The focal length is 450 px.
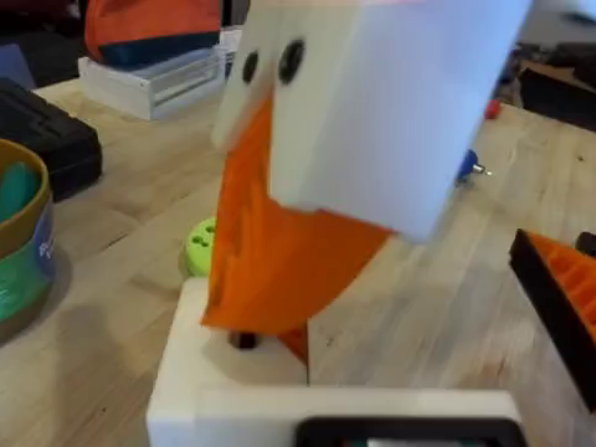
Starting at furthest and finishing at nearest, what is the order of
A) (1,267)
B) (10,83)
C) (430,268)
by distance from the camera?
(10,83), (430,268), (1,267)

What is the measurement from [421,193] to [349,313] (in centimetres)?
30.3

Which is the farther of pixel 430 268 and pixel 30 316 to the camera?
pixel 430 268

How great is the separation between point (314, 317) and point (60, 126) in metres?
0.299

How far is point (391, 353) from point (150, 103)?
435 mm

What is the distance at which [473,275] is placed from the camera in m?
0.447

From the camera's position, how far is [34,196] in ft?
1.006

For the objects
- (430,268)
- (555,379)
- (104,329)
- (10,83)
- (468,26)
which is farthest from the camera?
(10,83)

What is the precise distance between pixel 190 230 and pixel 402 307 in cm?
21.1

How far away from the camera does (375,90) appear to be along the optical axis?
0.271 feet

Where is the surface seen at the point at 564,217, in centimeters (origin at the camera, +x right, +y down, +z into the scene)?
(33.3, -0.7, 56.1)

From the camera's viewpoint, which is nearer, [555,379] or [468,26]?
[468,26]

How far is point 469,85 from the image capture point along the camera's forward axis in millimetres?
86

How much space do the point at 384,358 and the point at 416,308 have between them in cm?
6.7

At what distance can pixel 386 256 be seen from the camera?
0.450 meters

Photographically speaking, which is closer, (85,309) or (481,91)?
(481,91)

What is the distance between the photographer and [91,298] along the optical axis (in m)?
0.353

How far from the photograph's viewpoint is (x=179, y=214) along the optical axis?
453 mm

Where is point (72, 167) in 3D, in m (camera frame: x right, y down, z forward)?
(-0.215, -0.054, 0.434)

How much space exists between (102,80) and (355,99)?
0.598 m

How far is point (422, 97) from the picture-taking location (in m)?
0.085

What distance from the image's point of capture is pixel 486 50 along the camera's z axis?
84mm

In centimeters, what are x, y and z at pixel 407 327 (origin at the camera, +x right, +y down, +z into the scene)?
(9.3, 8.7, 37.8)
